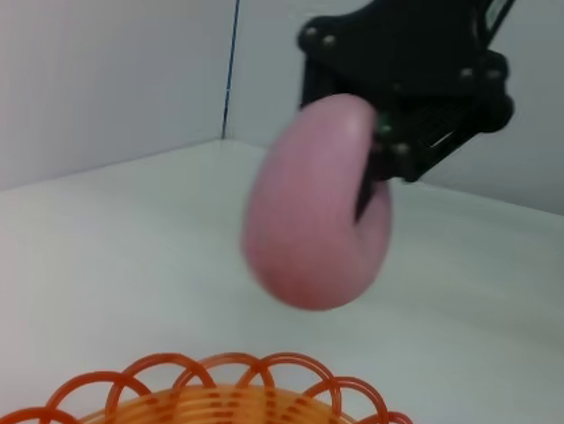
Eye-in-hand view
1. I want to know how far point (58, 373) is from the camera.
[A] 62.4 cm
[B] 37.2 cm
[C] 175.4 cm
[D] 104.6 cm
[B]
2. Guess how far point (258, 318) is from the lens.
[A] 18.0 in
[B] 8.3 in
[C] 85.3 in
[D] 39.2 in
[A]
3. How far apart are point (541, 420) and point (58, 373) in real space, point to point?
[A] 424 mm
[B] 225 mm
[B]
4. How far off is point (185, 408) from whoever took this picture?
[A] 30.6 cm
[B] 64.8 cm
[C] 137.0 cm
[A]
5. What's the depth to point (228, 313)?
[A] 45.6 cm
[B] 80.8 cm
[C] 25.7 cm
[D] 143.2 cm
[A]
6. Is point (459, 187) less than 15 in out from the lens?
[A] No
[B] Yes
[A]
